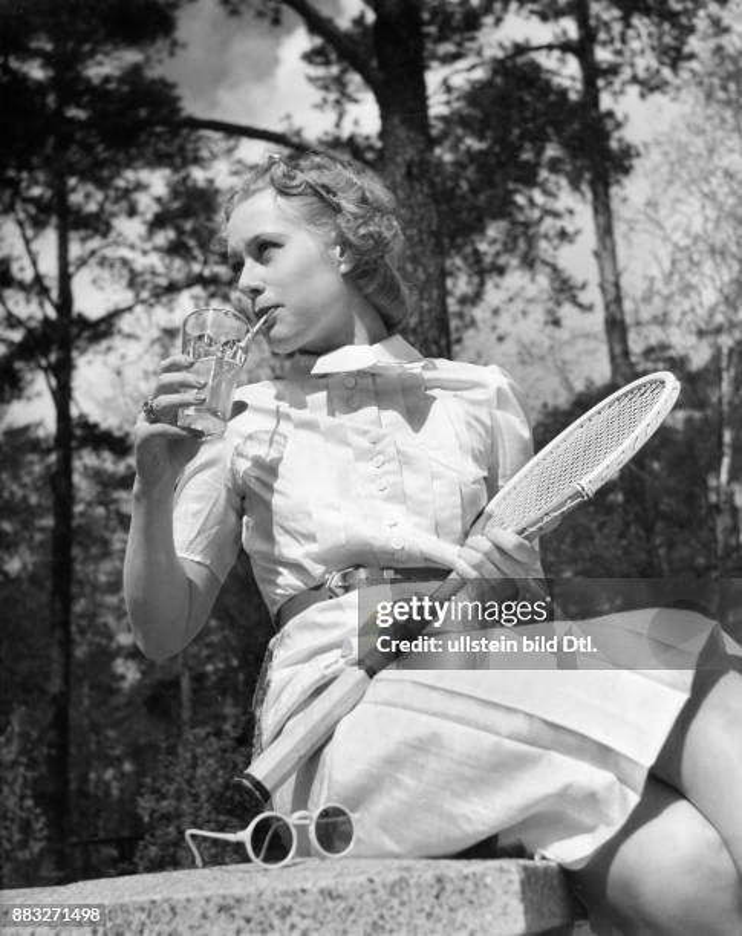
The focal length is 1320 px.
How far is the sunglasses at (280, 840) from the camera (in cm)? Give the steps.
Endpoints: (189, 850), (354, 826)
True size ≈ 20.6 cm
Apparent size = sqrt((354 - 189)^2 + (850 - 826)^2) = 167 px
Depth = focal length * true size / apparent size = 1320 * 20.6 / 167 = 162.8 cm
